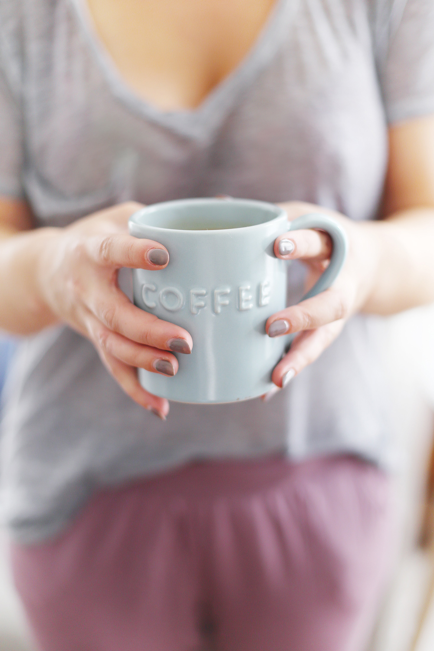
The camera is separated from the ceramic mug located at (222, 292) by 0.325 meters.
Pixel (298, 104) and the mug rim located at (205, 202) sit about 0.124 meters from each other.
Looking through the camera, the mug rim is about 0.375 meters away.
